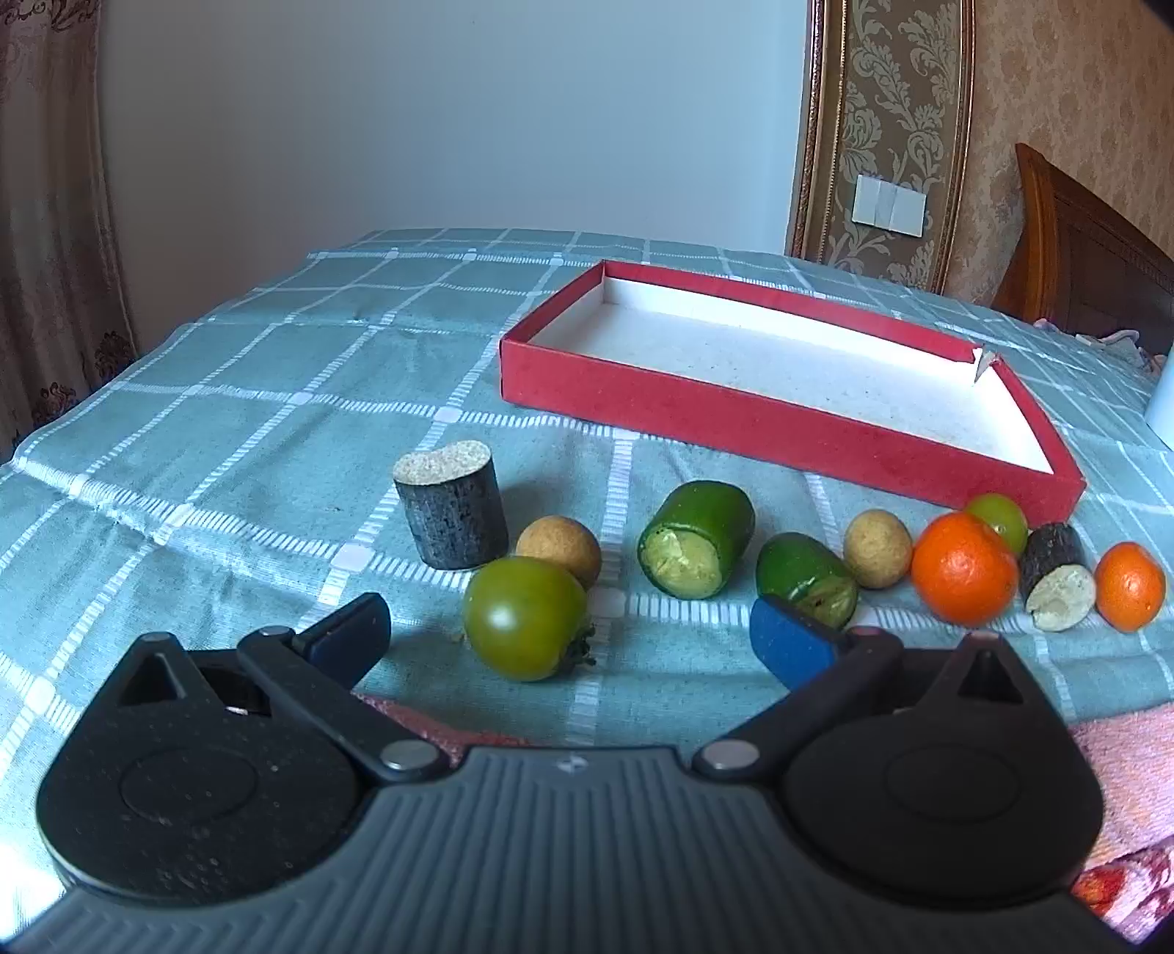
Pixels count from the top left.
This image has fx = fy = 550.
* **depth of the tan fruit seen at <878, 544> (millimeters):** 170
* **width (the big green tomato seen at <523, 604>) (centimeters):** 3.2
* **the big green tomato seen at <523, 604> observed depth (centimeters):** 13.6
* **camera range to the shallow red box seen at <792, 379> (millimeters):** 320
